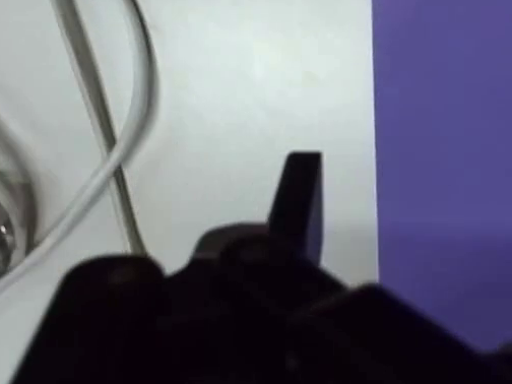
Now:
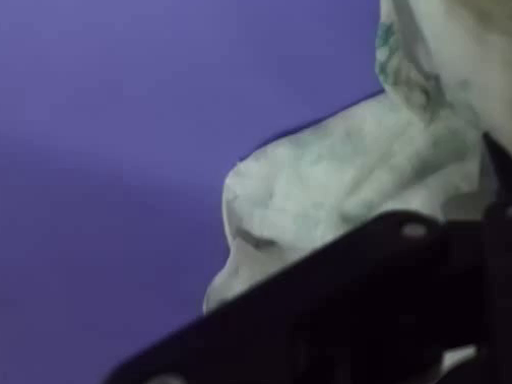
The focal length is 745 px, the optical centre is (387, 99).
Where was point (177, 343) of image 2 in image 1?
on the gripper
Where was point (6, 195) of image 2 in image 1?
[434, 263]
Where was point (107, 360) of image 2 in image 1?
[504, 344]
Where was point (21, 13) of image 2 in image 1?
[428, 167]
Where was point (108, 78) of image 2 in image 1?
[478, 189]
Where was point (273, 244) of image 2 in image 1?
out of view
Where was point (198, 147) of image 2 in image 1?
out of view
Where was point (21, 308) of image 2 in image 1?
[452, 323]
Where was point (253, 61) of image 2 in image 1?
out of view
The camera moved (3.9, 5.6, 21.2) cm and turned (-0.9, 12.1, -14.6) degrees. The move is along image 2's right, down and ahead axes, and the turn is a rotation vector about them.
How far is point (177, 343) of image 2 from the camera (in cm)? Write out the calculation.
Same point in image 1: it moves with the camera, so can't triangulate
Depth ≈ 9.3 cm
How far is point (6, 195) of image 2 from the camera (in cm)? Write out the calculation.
Same point in image 1: (434, 263)
Lens distortion: small
Corrected for the turn = (434, 263) rotated by (0.9, -12.1, 14.6) degrees = (235, 240)
Disparity in x = 235 - 6 = 229 px
Pixels from centre = 235 - 387 = -152 px
Depth = (focal length × move right - pixels from centre × move ahead) / disparity = (745 × 3.9 - (-152) × 21.2) / 229 = (2905.5 - (-3222.4)) / 229 = 6127.9 / 229 = 26.8 cm
